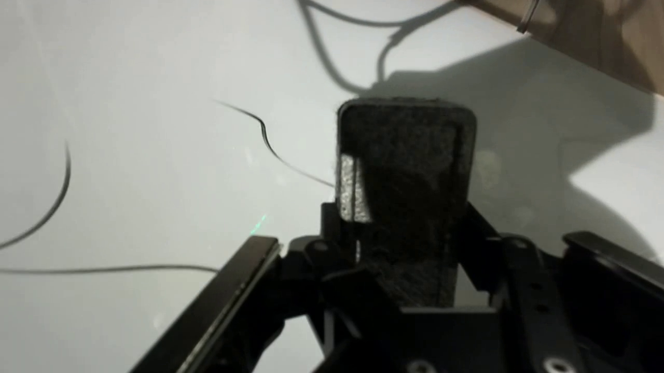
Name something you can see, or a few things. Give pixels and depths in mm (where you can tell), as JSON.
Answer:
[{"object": "wooden panel", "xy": [606, 31]}, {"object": "dark block", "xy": [407, 139], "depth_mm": 163}, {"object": "black block", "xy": [404, 170], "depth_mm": 160}]

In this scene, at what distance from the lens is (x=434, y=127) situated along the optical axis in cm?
16.1

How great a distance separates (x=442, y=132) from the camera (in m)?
0.161

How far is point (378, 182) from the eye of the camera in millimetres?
160

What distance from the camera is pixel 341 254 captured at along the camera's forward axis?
0.120 meters

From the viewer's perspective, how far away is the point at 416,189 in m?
0.159

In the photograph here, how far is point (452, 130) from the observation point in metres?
0.160

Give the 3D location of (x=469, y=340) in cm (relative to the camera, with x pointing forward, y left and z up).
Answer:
(8.7, -3.2, -3.5)

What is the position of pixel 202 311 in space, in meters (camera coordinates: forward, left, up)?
(0.092, 0.031, -0.030)

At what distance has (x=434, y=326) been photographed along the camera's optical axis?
0.091 m

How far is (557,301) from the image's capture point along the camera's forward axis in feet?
0.303

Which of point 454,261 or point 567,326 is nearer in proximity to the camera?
point 567,326

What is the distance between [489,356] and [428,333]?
0.044 ft

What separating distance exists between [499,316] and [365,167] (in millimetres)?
81

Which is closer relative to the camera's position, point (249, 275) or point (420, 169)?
point (249, 275)

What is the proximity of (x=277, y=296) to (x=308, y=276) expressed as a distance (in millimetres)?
11
